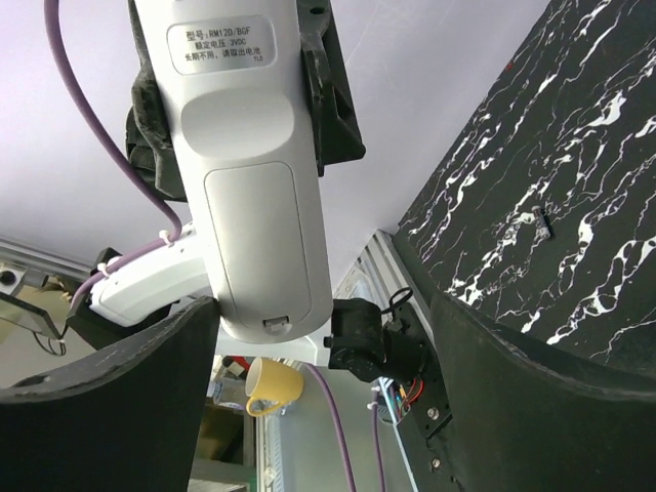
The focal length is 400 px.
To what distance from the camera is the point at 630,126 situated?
40.2 centimetres

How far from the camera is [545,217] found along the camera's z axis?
45.5 centimetres

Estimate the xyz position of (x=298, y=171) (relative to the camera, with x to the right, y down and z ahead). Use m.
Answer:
(-0.011, -0.025, 0.128)

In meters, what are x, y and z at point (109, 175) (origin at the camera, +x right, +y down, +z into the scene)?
(-0.369, -0.123, 0.659)

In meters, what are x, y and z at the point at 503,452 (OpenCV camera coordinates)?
(0.038, 0.044, 0.087)

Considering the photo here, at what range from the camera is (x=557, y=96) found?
50.5 cm

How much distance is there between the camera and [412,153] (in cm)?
71.4

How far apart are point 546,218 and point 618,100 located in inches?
5.61

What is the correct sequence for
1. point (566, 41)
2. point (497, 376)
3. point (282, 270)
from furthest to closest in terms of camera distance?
1. point (566, 41)
2. point (282, 270)
3. point (497, 376)

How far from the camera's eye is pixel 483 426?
3.87 inches

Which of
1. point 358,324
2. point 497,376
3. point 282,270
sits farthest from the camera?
point 358,324

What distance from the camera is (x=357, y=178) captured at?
2.398 ft

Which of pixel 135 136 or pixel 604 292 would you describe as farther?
pixel 604 292

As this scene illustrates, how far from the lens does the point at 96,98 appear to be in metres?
0.598

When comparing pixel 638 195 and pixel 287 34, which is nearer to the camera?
pixel 287 34

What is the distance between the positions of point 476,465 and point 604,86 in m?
0.499

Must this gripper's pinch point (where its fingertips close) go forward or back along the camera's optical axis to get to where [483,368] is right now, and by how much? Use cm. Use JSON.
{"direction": "back", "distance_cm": 5.1}

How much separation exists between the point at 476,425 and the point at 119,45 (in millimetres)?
666

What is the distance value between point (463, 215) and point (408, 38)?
287 millimetres

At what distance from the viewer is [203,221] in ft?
0.431

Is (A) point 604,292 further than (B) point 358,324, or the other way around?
(B) point 358,324

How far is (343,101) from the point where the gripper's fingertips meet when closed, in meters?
0.100

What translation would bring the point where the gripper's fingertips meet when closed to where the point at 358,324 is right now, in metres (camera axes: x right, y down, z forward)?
(0.033, 0.069, 0.333)

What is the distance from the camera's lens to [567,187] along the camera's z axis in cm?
44.5

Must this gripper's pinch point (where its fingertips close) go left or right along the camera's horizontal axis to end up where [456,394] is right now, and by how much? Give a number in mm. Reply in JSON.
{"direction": "right", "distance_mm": 39}

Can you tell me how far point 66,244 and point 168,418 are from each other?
2.496ft

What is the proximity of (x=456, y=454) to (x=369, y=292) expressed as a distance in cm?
33.9
